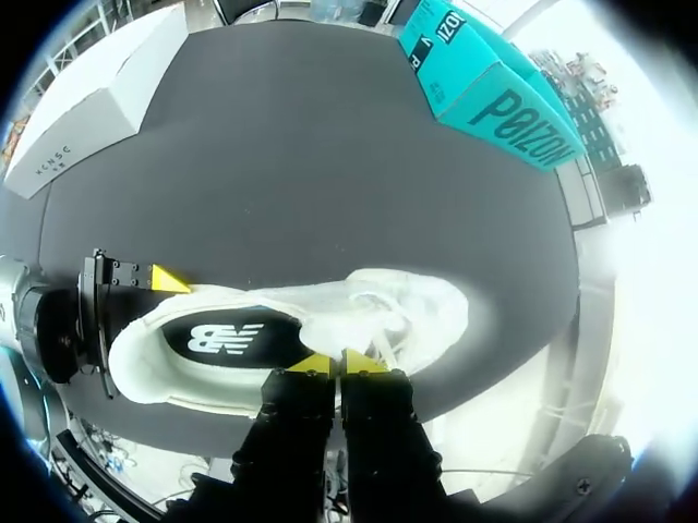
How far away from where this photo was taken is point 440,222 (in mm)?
264

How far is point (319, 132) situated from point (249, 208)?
12.1 cm

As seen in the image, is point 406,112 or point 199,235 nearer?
point 199,235

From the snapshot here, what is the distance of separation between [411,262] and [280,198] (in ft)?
0.51

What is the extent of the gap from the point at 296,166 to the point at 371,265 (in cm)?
13.1

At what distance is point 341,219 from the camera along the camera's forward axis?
232 millimetres

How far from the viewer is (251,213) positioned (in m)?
0.21

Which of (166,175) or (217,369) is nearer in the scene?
(217,369)

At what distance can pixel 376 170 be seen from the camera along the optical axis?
9.81 inches

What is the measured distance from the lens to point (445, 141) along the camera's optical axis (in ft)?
0.94

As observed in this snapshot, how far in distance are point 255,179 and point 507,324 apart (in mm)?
399

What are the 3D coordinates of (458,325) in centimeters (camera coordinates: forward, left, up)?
(19.7, -11.3, -5.9)

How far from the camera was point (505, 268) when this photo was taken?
0.956ft

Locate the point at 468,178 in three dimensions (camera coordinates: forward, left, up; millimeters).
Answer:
(290, -189, 129)

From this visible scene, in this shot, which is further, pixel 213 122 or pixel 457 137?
pixel 457 137

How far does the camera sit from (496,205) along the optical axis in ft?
0.99

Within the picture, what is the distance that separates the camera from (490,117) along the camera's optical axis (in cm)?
25.1
